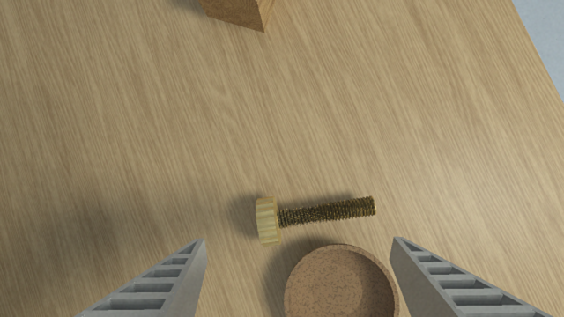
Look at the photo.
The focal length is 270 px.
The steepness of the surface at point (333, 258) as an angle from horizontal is 31°.
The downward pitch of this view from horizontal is 84°.
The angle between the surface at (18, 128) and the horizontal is 0°.
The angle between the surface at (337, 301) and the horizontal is 0°.
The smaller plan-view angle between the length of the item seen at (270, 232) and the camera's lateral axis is 9°.
